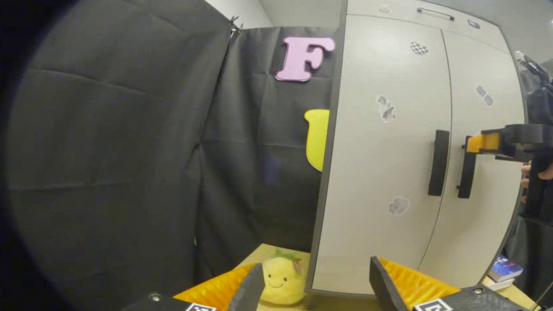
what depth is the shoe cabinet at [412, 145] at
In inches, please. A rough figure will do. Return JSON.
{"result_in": 15}
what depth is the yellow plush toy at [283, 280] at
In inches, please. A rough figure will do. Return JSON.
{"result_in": 20}
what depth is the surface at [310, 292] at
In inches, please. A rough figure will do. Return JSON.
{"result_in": 18}
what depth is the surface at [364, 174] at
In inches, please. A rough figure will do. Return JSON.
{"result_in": 16}
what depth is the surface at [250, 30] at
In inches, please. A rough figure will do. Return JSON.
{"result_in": 45}
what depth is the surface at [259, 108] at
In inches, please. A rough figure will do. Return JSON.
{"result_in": 41}
